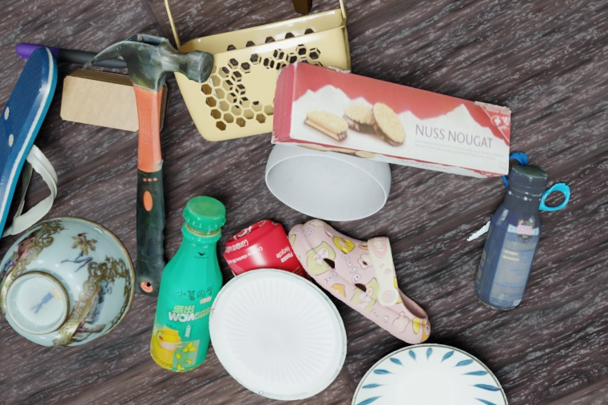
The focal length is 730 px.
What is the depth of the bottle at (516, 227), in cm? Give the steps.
Edges: (531, 165), (494, 307)
Physical size ≈ 16.3 cm
Size in the image = √((531 - 494)² + (307 - 165)²) = 147 px
Depth = focal length × physical size / size in the image = 730 × 16.3 / 147 = 80.9 cm
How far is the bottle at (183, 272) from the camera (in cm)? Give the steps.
Edges: (211, 196), (172, 371)
Physical size ≈ 20.1 cm
Size in the image = √((211 - 172)² + (371 - 196)²) = 179 px
Depth = focal length × physical size / size in the image = 730 × 20.1 / 179 = 82.0 cm
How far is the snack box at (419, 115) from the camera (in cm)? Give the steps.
Edges: (273, 99), (510, 142)
Physical size ≈ 24.2 cm
Size in the image = √((510 - 273)² + (142 - 99)²) = 241 px
Depth = focal length × physical size / size in the image = 730 × 24.2 / 241 = 73.3 cm
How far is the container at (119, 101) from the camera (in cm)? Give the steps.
Edges: (61, 92), (165, 109)
Physical size ≈ 11.8 cm
Size in the image = √((165 - 61)² + (109 - 92)²) = 105 px
Depth = focal length × physical size / size in the image = 730 × 11.8 / 105 = 82.0 cm
